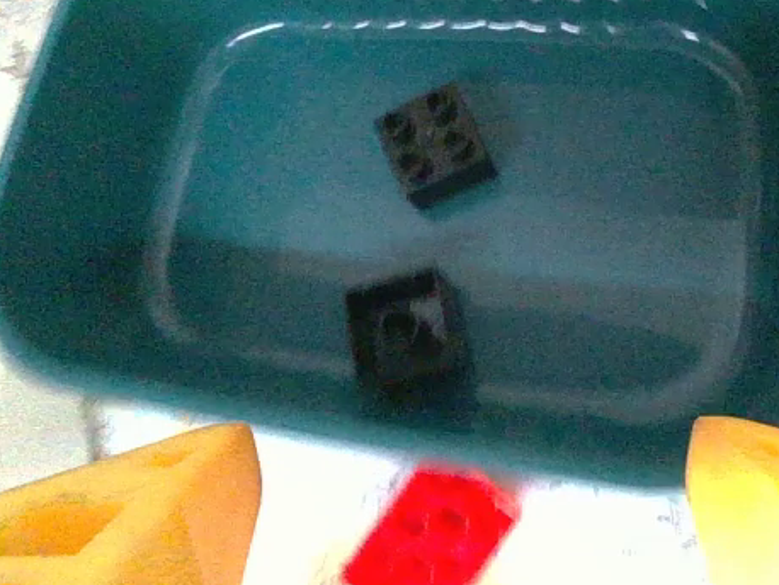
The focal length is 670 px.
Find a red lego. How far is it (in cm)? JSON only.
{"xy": [448, 521], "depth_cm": 18.7}
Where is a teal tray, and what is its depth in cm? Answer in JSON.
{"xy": [648, 31], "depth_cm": 23.3}
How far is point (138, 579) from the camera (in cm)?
6.2
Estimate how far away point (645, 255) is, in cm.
21.6
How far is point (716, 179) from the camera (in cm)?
21.8
